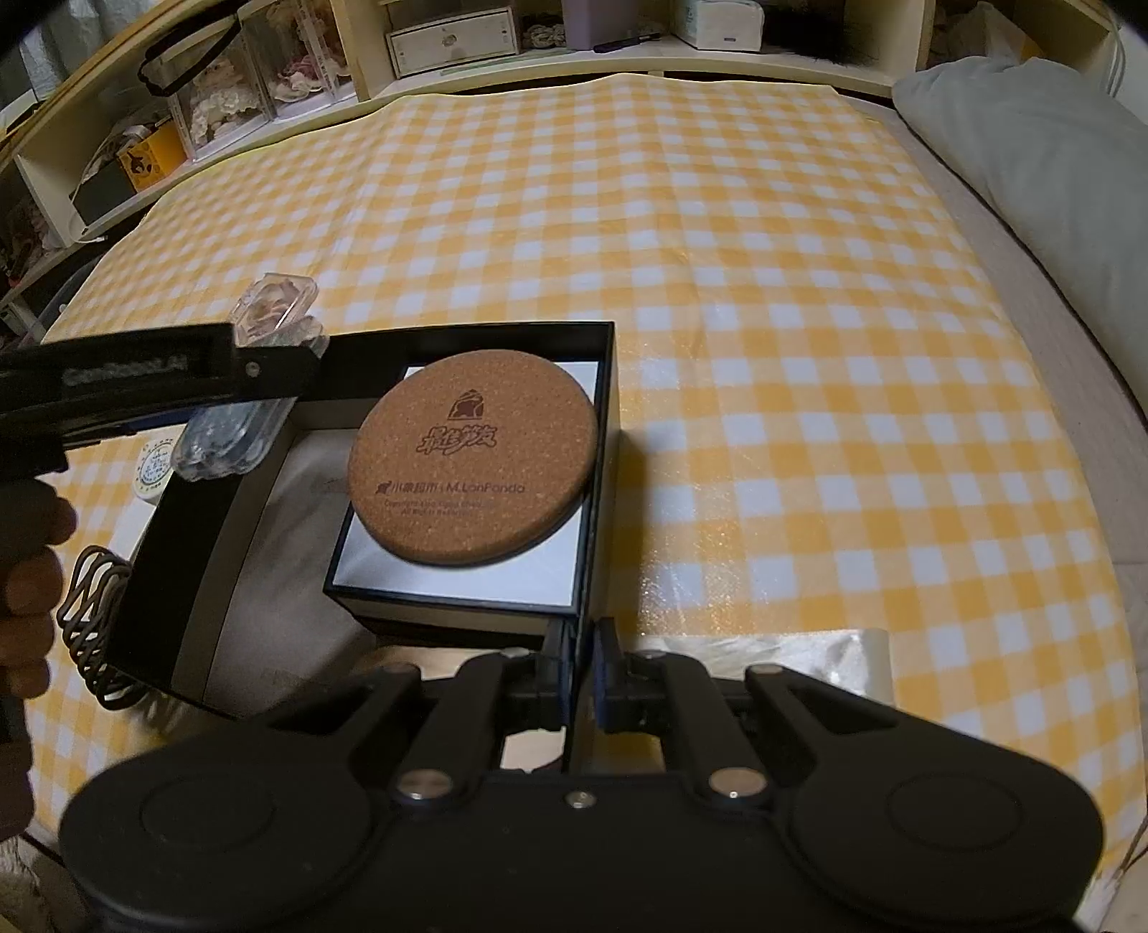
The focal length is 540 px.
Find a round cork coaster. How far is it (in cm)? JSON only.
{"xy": [472, 458], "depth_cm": 19.0}
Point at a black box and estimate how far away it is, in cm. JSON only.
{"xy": [169, 636], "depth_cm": 18.3}
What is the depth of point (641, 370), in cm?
27.7
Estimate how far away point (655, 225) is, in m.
0.336
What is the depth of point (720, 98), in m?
0.437
